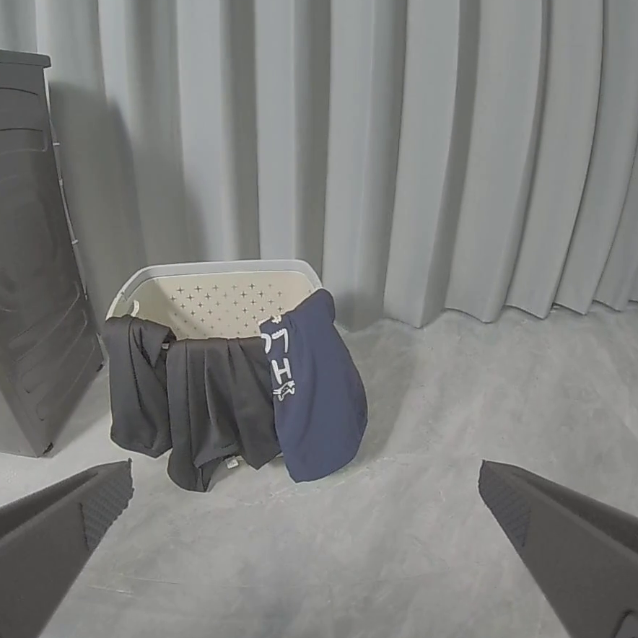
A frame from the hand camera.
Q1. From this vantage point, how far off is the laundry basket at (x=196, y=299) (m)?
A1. Approximately 0.827m

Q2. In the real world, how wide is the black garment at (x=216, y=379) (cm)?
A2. Approximately 17.2cm

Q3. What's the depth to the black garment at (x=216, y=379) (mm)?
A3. Approximately 594mm

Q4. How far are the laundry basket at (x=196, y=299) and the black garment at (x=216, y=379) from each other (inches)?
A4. Approximately 10.9in

